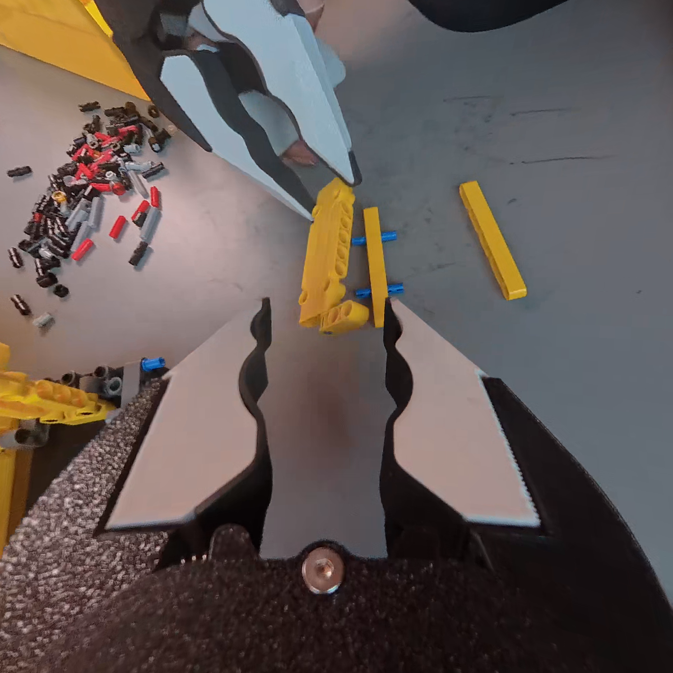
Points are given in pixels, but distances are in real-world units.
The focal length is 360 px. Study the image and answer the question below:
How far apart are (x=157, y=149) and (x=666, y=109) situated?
0.309 metres

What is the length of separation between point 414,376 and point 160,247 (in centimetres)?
19.6

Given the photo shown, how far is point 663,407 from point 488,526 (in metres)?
0.135

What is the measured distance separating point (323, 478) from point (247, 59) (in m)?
0.215

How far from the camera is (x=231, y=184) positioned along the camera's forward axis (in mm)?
236

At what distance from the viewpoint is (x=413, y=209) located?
205mm

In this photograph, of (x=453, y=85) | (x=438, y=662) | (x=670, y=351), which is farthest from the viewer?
(x=453, y=85)

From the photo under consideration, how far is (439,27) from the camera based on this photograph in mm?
256

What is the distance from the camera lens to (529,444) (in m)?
0.077

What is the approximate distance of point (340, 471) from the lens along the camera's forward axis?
160 millimetres

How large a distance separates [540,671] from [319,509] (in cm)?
12.2

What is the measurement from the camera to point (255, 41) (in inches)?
5.79

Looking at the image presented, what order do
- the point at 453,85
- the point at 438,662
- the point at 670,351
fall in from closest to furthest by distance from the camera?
the point at 438,662 < the point at 670,351 < the point at 453,85

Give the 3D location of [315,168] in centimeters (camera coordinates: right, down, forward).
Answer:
(-1.3, -10.4, 22.7)

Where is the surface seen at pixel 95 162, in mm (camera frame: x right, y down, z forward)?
(-169, -121, 254)

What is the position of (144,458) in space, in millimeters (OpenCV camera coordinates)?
(-39, 25, 72)

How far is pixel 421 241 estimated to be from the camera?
196 mm

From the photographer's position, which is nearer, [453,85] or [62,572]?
[62,572]

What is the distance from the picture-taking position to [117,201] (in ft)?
0.812

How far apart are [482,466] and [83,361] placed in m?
0.218

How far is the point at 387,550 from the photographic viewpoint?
144mm

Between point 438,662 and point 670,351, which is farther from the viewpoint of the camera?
point 670,351
